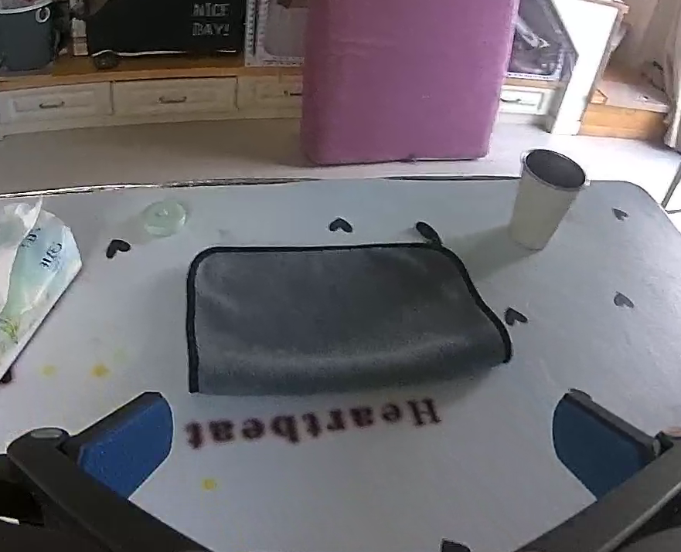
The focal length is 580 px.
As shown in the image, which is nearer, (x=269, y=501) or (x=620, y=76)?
(x=269, y=501)

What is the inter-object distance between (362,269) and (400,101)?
1.537 metres

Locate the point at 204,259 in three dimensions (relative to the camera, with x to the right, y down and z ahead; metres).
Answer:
(-0.143, -0.017, 0.594)

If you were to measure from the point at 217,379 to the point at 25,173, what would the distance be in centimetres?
181.1

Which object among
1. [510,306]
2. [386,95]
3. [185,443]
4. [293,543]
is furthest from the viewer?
[386,95]

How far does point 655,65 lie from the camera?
2.758 m

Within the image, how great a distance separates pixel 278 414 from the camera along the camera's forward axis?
1.600ft

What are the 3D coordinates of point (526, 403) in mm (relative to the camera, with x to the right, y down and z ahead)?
(177, 123, 523)

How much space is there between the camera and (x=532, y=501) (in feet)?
1.470

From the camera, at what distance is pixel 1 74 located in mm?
1900

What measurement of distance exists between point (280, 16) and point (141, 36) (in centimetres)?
54.1

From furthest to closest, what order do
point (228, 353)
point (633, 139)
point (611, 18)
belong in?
point (633, 139)
point (611, 18)
point (228, 353)

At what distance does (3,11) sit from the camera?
1727 millimetres

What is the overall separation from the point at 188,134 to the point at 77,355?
1.784 m

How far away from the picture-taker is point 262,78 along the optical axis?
2124 millimetres

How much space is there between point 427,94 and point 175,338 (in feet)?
5.661

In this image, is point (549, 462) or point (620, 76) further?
point (620, 76)

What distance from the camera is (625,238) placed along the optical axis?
739 mm

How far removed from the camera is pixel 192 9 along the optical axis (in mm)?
1936

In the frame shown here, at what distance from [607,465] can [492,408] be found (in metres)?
0.422

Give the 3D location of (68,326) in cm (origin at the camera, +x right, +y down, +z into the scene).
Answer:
(-26.7, 5.1, 52.1)

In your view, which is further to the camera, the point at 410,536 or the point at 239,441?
the point at 239,441

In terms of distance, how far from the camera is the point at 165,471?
0.433 meters
